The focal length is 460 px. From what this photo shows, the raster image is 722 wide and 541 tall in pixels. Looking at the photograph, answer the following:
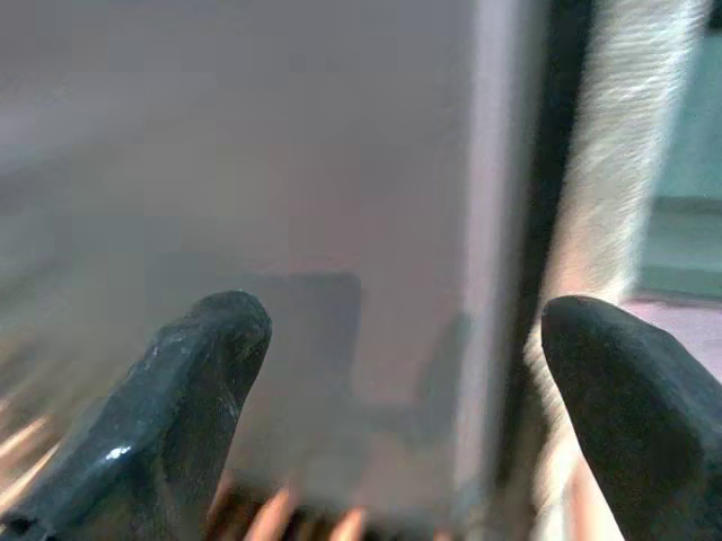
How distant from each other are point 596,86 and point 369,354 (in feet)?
0.376

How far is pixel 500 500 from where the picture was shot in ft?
0.635

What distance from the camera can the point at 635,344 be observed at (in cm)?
7.2

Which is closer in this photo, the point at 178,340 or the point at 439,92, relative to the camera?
the point at 178,340

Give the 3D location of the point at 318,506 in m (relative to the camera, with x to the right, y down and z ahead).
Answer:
(-0.029, 0.129, 0.251)

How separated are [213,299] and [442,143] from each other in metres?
0.072

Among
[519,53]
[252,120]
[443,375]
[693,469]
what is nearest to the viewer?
[693,469]

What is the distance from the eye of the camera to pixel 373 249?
148 millimetres

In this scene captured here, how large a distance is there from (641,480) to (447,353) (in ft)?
0.315

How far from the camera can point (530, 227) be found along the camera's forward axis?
0.426 ft

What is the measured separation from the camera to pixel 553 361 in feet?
0.316

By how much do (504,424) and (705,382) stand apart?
0.115 meters

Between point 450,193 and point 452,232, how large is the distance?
0.013 meters

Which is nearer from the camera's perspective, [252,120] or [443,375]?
[252,120]

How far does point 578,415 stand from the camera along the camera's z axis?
86mm

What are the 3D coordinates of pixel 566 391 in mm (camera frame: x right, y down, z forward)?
(39, 23, 90)

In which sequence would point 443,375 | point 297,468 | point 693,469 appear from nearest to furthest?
point 693,469, point 443,375, point 297,468

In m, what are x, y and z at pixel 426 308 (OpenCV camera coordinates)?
(0.019, 0.012, 0.154)

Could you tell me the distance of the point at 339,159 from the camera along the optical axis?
133 millimetres

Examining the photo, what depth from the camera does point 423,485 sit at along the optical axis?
0.687ft

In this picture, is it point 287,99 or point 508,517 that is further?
point 508,517

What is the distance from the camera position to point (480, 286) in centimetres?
14.4

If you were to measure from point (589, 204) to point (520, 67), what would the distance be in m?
0.044
